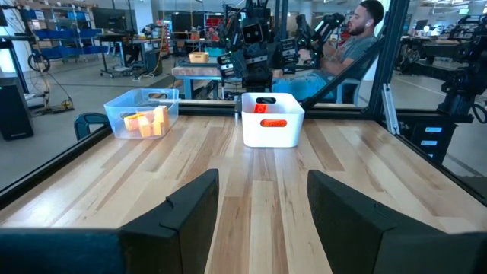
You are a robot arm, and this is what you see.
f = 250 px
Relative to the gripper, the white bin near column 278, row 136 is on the right.
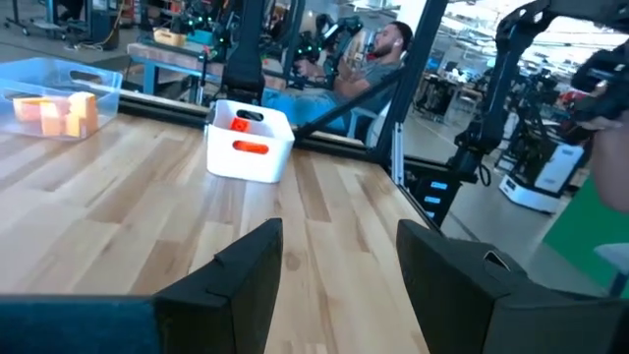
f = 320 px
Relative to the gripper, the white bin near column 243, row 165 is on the left.
